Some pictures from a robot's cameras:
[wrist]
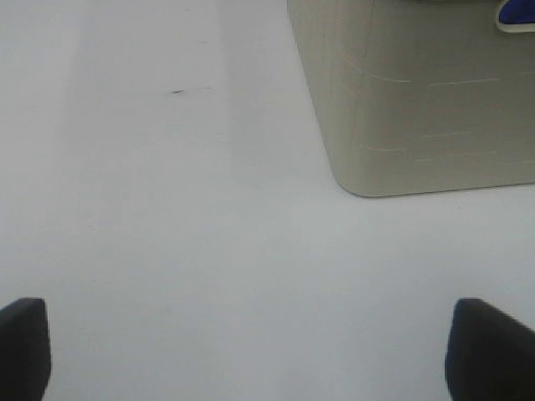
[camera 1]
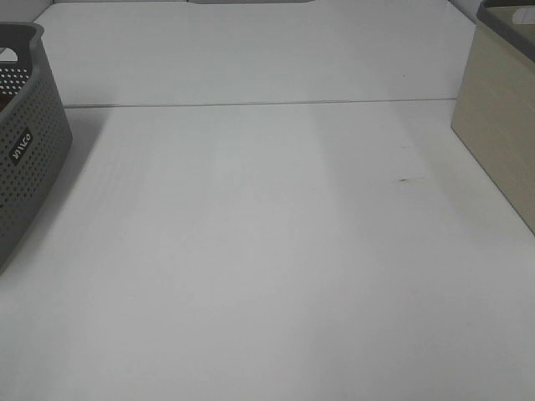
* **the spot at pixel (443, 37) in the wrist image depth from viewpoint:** 31.0 cm
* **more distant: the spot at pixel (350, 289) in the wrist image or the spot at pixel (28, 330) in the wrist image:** The spot at pixel (350, 289) in the wrist image
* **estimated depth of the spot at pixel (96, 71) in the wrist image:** 55.8 cm
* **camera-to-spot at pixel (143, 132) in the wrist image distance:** 50.0 cm
